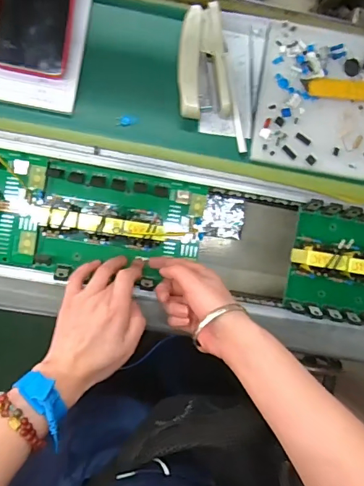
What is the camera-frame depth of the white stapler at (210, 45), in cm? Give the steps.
Edge pixels: (213, 1), (225, 118)
Real span across the line of sight ≈ 12.7 cm
Span in pixels = sqrt((225 - 213)^2 + (118 - 1)^2) = 118 px
Focal length ≈ 450 px
Depth = focal length * real span / span in pixels = 450 * 12.7 / 118 = 48.4 cm
